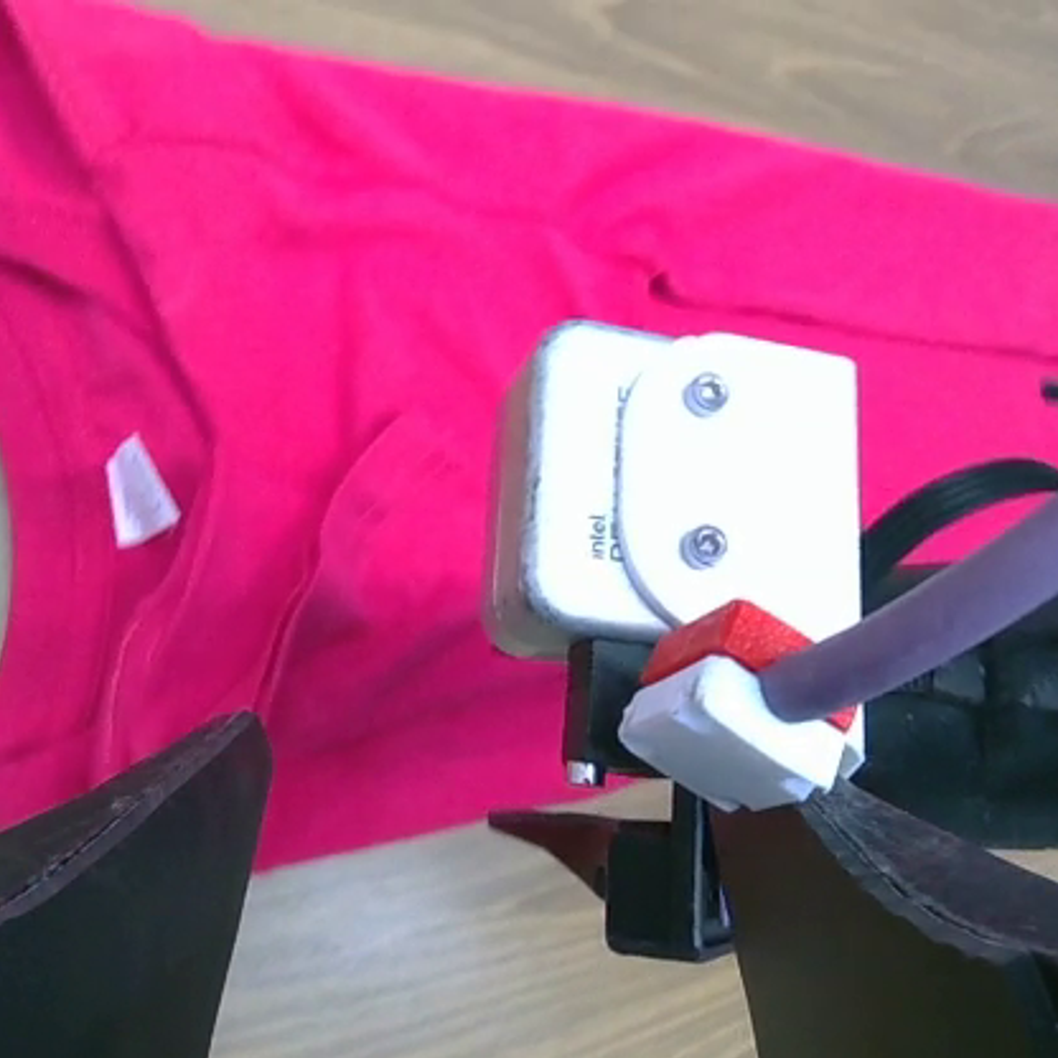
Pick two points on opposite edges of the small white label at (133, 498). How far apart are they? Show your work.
Actual size ≈ 2.6 cm
Edge pixels: (112, 456), (153, 538)
Size in pixels = √((153 - 112)² + (538 - 456)²) = 92 px
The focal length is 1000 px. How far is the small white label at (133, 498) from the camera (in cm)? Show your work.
Depth = focal length · actual size / size in pixels = 1000 · 2.6 / 92 = 28.3 cm
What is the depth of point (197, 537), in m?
0.280
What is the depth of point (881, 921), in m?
0.081
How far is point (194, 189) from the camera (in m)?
0.294
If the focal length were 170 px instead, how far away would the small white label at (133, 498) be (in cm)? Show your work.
Depth = focal length · actual size / size in pixels = 170 · 2.6 / 92 = 4.8 cm
